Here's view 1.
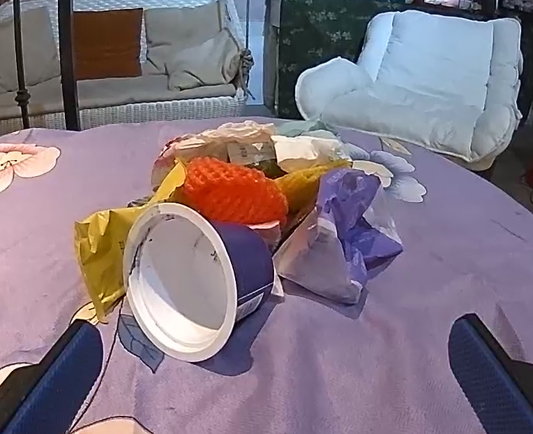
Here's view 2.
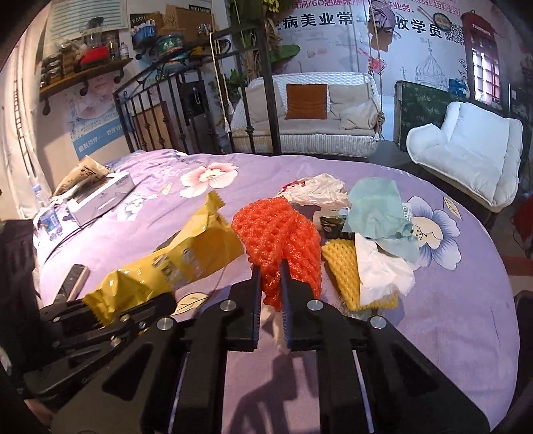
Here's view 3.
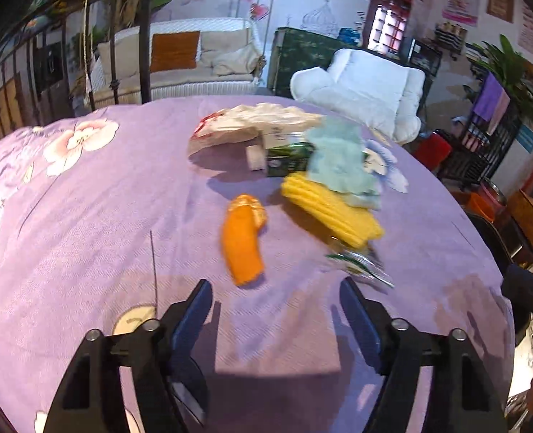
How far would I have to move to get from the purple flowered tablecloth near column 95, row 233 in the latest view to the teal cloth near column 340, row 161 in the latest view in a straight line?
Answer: Straight line: 9.2in.
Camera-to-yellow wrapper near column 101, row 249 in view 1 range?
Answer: About 10.5in.
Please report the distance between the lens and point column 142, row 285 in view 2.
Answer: It's roughly 4.7in from the lens.
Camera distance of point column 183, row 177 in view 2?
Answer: Somewhere near 19.0in.
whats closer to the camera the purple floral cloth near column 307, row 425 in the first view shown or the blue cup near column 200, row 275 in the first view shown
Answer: That's the purple floral cloth.
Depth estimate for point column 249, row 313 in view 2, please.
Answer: It's 2.9in away.
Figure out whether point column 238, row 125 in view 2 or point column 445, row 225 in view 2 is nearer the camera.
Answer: Point column 445, row 225 in view 2 sits closer.
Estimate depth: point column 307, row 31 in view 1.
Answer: Looks like 84.6in.
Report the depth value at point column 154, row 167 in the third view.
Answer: It's roughly 8.5in from the lens.
